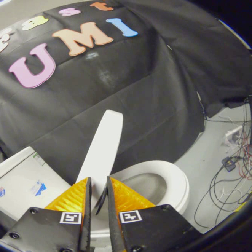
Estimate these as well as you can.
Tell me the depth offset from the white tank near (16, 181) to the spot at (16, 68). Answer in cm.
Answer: 24.5 centimeters
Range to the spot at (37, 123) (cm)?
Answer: 55.7 centimeters
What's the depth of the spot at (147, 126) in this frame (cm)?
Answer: 77.5 centimeters
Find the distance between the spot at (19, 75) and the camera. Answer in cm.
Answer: 48.8 centimeters
